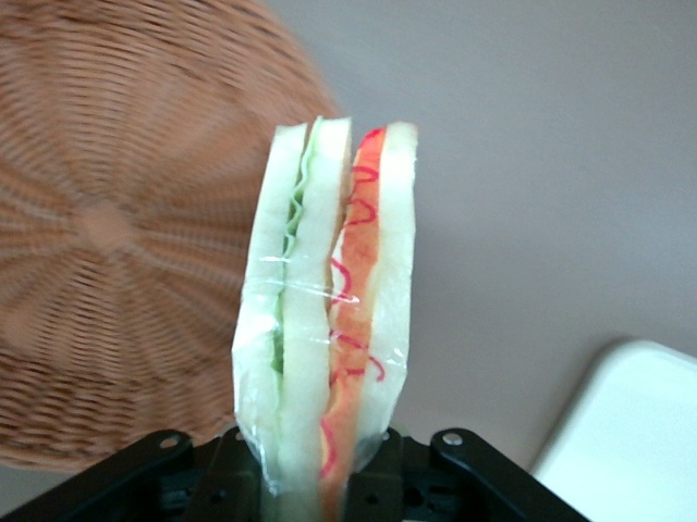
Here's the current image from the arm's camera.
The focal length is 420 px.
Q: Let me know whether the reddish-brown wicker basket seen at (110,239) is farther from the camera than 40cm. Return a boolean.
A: False
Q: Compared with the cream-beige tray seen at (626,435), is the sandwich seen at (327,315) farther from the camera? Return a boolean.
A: False
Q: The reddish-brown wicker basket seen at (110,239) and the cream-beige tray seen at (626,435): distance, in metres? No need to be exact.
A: 0.42m.
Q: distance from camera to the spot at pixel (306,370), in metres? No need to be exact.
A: 0.10m.
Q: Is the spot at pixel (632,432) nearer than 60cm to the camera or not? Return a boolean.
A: True
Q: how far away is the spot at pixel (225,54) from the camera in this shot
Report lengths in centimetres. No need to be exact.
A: 22cm.
